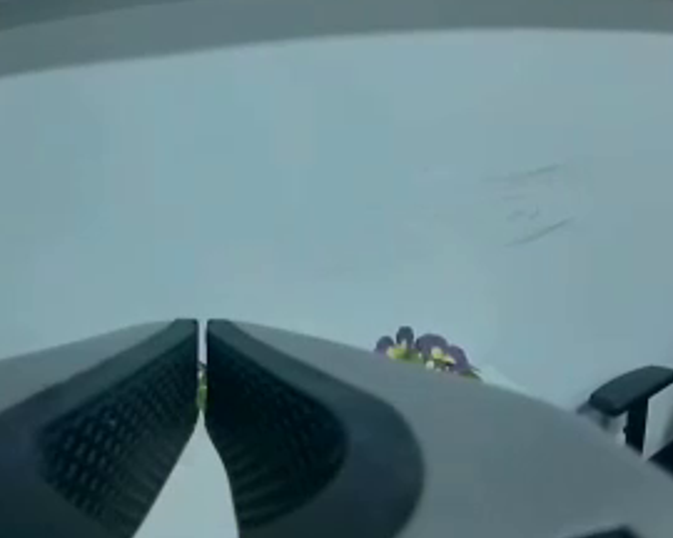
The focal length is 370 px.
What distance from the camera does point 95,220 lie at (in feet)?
1.648

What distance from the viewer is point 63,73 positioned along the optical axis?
43.5 centimetres

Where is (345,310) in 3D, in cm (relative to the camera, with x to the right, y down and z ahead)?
(1.4, 6.3, 62.5)

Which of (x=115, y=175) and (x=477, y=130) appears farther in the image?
(x=477, y=130)

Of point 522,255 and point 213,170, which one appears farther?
point 522,255

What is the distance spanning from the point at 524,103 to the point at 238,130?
51.7cm

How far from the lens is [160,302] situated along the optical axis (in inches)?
21.77

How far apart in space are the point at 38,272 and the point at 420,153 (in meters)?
0.652

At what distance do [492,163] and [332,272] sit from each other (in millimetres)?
328

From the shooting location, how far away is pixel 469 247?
66.4 centimetres

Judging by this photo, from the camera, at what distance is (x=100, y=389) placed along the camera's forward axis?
64 millimetres

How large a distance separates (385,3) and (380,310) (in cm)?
50.4

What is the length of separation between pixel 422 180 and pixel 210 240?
348mm

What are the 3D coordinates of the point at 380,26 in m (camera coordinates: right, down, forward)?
(0.097, -0.387, 0.557)

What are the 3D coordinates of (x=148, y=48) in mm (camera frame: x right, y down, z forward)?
(-282, -337, 465)

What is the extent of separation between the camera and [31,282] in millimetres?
495

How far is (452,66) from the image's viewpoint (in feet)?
1.975

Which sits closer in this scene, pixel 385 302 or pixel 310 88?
pixel 310 88

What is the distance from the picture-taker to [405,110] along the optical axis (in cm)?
59.3

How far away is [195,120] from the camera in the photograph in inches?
20.09

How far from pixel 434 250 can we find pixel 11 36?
2.692 ft
